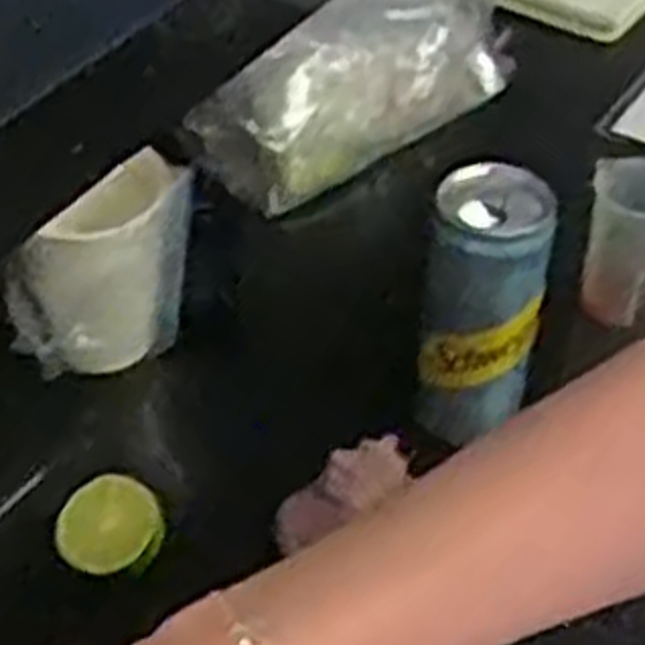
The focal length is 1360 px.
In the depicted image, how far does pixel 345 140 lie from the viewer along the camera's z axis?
0.844 meters

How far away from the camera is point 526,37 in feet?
3.236

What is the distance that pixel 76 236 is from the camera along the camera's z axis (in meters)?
0.673

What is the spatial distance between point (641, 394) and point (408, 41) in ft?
1.827

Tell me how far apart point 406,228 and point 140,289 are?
0.216m

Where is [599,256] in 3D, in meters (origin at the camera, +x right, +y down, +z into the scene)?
(0.153, -0.036, 0.766)

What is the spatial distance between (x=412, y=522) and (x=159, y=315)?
1.247ft

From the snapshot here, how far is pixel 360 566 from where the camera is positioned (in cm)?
33.4

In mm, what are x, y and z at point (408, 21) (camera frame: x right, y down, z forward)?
(54, -188, 876)

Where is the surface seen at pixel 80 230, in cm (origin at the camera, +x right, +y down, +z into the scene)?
(-12.0, -4.5, 67.3)

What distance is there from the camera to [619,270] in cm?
75.0

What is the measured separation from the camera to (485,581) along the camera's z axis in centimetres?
34.2

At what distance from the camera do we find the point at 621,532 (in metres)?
0.353

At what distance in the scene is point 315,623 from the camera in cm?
32.6

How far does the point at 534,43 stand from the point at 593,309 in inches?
10.79

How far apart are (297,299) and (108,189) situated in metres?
0.182

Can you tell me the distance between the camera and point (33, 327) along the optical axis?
707 mm

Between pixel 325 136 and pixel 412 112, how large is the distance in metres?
0.093
